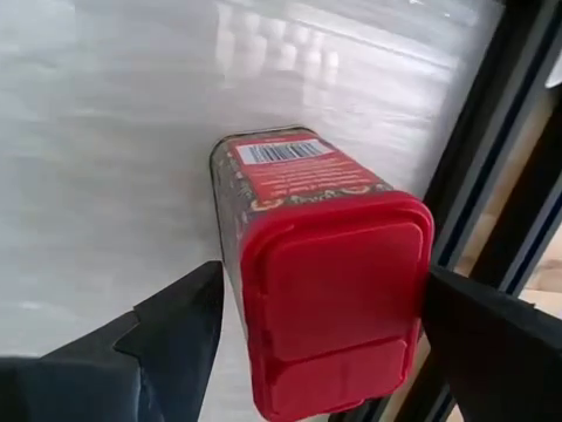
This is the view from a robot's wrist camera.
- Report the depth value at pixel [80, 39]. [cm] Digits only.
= 12.6
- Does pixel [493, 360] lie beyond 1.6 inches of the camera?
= yes
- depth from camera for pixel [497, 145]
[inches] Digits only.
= 6.9
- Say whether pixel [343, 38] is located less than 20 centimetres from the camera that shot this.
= yes
